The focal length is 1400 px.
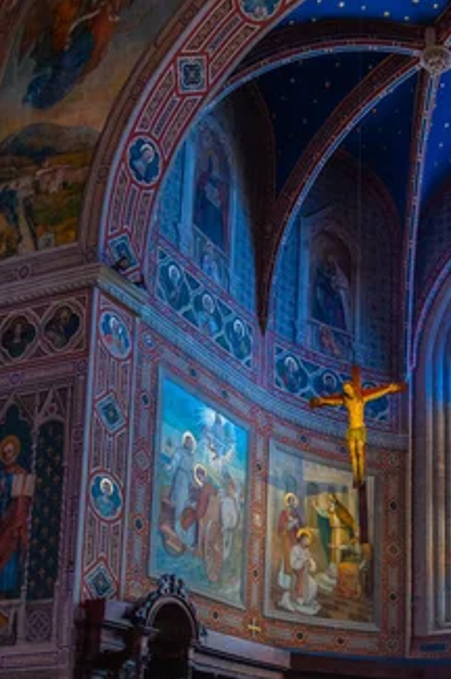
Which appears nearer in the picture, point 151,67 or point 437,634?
point 151,67

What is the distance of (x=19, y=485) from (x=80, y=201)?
3.84m

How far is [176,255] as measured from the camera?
2014cm

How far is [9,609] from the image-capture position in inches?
668

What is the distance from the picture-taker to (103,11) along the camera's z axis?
1897 cm

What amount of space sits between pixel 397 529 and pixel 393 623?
1.57 m

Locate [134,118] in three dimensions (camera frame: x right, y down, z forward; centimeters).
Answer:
(-120, -293, 1861)

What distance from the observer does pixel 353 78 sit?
22.5 metres

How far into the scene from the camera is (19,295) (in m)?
18.4

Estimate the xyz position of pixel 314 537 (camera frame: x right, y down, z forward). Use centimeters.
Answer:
(142, 318, 2235)

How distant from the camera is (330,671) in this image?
21.5 metres

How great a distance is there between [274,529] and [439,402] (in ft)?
13.8

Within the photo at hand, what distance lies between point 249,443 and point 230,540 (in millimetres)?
1688

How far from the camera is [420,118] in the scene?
22.9 meters

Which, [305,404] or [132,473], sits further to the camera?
[305,404]

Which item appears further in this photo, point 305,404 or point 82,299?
point 305,404

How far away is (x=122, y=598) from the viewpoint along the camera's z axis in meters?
17.2

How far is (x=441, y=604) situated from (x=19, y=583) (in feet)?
27.8

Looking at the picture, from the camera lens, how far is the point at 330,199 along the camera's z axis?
2450 centimetres

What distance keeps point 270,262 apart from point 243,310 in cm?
114

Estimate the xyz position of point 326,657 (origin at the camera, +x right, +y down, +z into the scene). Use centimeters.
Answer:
(157, 493, 2160)
